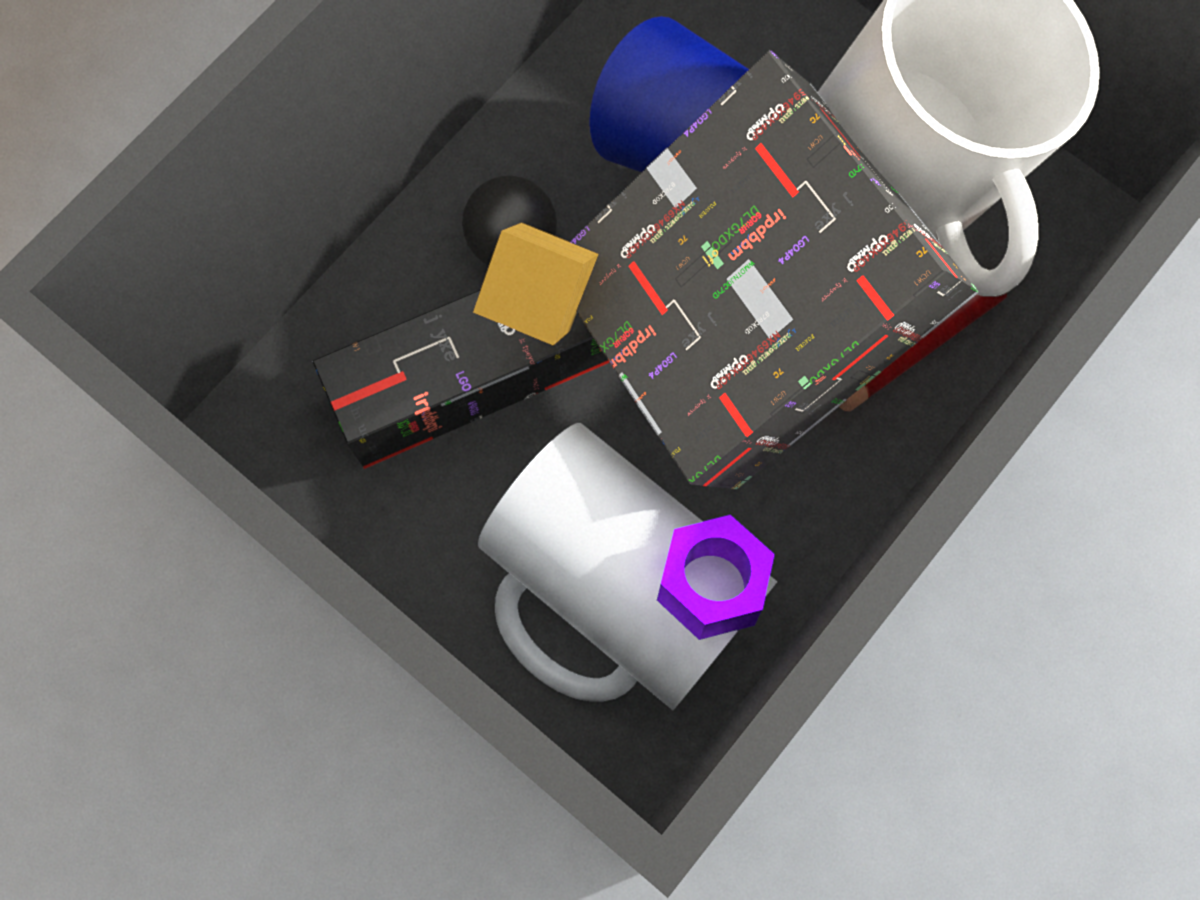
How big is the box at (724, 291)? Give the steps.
Actual size ≈ 12.2 cm
Endpoints: (620, 377), (876, 169)
Size in pixels = √((876 − 620)² + (377 − 169)²) = 330 px
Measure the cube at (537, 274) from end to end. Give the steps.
Actual size ≈ 3.9 cm
Endpoints: (516, 329), (553, 236)
Size in pixels = √((553 − 516)² + (329 − 236)²) = 100 px
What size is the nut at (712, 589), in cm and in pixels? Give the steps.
Actual size ≈ 4.7 cm
Endpoints: (700, 639), (731, 516)
Size in pixels = √((731 − 700)² + (639 − 516)²) = 127 px
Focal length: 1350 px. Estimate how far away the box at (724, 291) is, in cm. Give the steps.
Depth = focal length × actual size / size in pixels = 1350 × 12.2 / 330 = 49.9 cm
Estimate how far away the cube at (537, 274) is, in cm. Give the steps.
Depth = focal length × actual size / size in pixels = 1350 × 3.9 / 100 = 52.6 cm
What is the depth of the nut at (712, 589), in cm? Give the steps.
Depth = focal length × actual size / size in pixels = 1350 × 4.7 / 127 = 50.0 cm
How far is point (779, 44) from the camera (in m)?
0.664
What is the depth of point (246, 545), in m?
0.603
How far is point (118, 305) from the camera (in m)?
0.504
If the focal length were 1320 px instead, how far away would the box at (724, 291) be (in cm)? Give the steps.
Depth = focal length × actual size / size in pixels = 1320 × 12.2 / 330 = 48.8 cm
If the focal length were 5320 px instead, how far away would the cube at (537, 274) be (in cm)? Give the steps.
Depth = focal length × actual size / size in pixels = 5320 × 3.9 / 100 = 207.5 cm
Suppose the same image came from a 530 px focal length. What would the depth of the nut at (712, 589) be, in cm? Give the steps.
Depth = focal length × actual size / size in pixels = 530 × 4.7 / 127 = 19.6 cm
